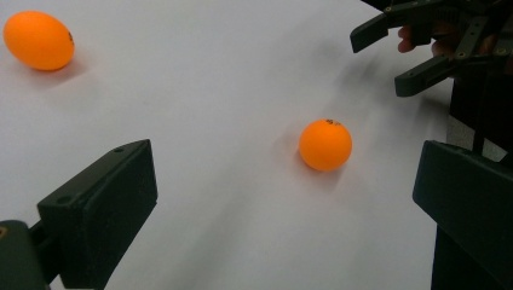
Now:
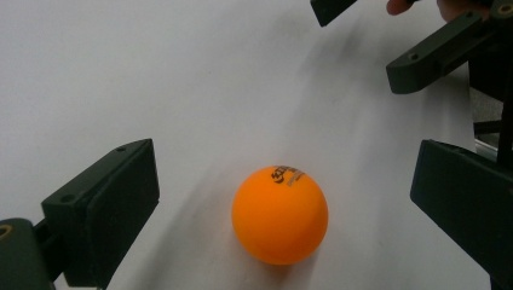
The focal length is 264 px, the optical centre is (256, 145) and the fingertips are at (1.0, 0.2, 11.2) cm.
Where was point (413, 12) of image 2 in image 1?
[414, 53]
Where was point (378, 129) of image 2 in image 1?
[382, 126]
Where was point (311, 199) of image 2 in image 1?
[344, 136]
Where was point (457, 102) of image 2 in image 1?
[439, 120]
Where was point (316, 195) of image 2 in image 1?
[347, 135]
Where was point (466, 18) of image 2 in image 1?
[441, 57]
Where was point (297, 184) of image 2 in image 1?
[338, 126]
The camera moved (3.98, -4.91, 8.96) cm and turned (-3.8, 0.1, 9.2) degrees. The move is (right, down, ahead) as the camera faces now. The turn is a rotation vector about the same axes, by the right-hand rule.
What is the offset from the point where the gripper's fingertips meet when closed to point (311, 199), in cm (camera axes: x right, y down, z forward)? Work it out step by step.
In image 1: (344, 136)
Lens distortion: small
Without the rotation = (344, 136) rotated by (3.8, -0.1, -9.2) degrees = (340, 104)
Parallax in y = 104 − 199 = -95 px
Pixels from centre = 104 − 145 = -41 px
Depth = (focal length × move down − pixels from centre × move ahead) ÷ parallax = (264 × (-4.91) − (-41) × 8.96) ÷ (-95) = (-1296.24 − (-367.36)) ÷ (-95) = -928.88 ÷ (-95) = 9.8 cm
Right of the camera = (x − centre x) × depth ÷ focal length = (311 − 256) × 9.8 ÷ 264 = 2.0 cm
Down from the camera = (y − centre y) × depth ÷ focal length = (199 − 145) × 9.8 ÷ 264 = 2.0 cm
Offset = (right, down, depth) − fingertips = (2.0, 2.0, 9.8) − (1.0, 0.2, 11.2) = (1.0, 1.8, -1.4) cm
Between the fingers? maybe
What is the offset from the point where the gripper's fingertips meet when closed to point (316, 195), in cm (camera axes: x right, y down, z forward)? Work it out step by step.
In image 1: (347, 135)
Lens distortion: small
Without the rotation = (347, 135) rotated by (3.8, -0.1, -9.2) degrees = (343, 103)
Parallax in y = 103 − 195 = -92 px
Pixels from centre = 103 − 145 = -42 px
Depth = (focal length × move down − pixels from centre × move ahead) ÷ parallax = (264 × (-4.91) − (-42) × 8.96) ÷ (-92) = (-1296.24 − (-376.32)) ÷ (-92) = -919.92 ÷ (-92) = 10.0 cm
Right of the camera = (x − centre x) × depth ÷ focal length = (316 − 256) × 10.0 ÷ 264 = 2.3 cm
Down from the camera = (y − centre y) × depth ÷ focal length = (195 − 145) × 10.0 ÷ 264 = 1.9 cm
Offset = (right, down, depth) − fingertips = (2.3, 1.9, 10.0) − (1.0, 0.2, 11.2) = (1.3, 1.7, -1.2) cm
Between the fingers? maybe
